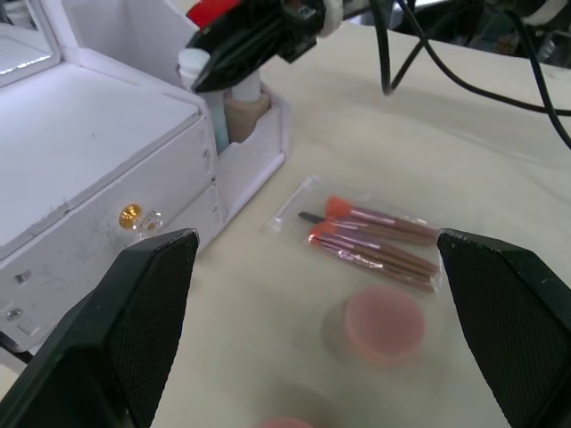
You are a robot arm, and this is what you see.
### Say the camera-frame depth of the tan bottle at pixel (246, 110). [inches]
11.8 inches

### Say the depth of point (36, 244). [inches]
6.0 inches

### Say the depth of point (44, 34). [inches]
9.6 inches

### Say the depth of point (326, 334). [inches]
9.6 inches

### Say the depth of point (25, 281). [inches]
6.0 inches

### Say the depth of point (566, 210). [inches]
13.0 inches

